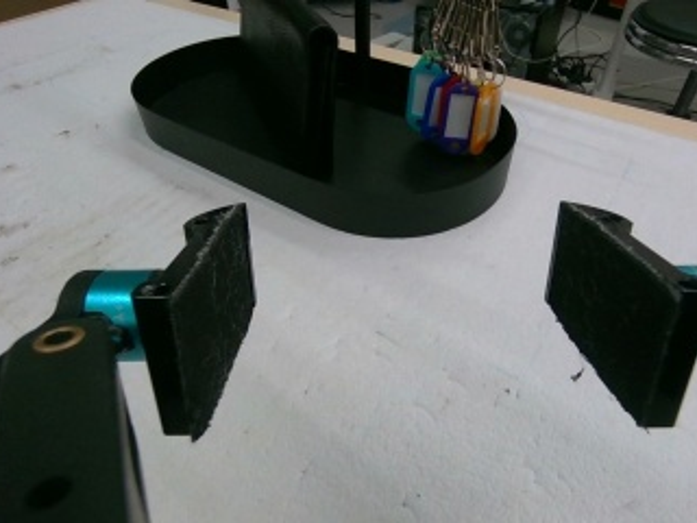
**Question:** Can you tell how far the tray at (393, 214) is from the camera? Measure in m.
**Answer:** 0.252

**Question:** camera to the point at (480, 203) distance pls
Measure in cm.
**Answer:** 26.6

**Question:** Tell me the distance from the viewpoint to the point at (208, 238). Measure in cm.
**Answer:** 9.2

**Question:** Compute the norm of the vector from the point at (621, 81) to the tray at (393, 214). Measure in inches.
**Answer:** 78.3

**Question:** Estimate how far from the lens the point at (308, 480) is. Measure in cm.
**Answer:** 17.2

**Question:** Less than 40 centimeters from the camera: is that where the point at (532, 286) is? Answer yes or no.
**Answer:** yes

